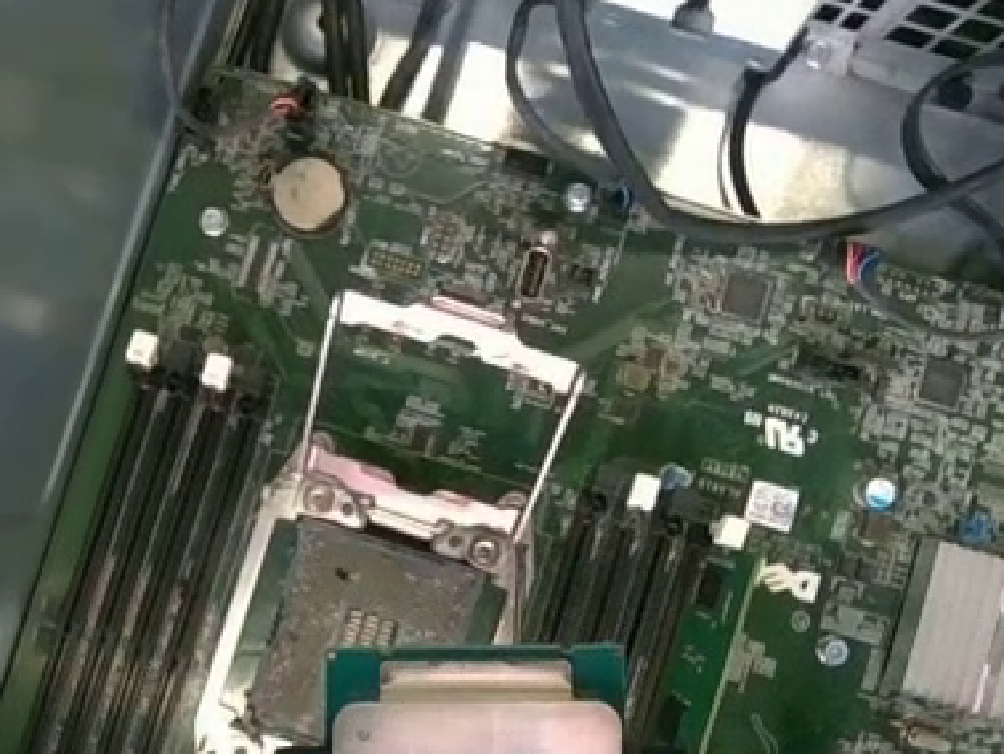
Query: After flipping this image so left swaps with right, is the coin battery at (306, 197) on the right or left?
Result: right
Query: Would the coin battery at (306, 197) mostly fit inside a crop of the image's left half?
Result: yes
